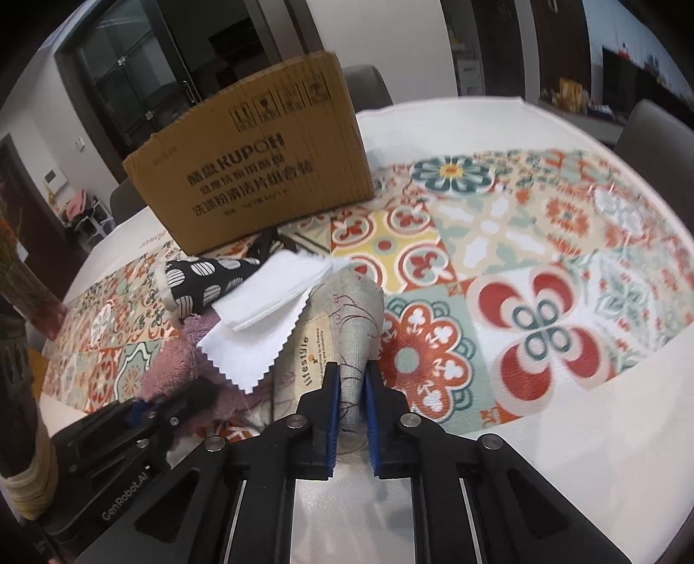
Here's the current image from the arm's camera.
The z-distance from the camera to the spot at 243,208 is 244mm.
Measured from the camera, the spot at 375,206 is 249mm away.
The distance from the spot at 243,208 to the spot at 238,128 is 86mm.
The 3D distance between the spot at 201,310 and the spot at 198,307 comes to 3mm.
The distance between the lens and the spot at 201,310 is 159mm.
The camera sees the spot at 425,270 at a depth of 189mm.
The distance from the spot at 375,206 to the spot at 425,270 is 96mm.
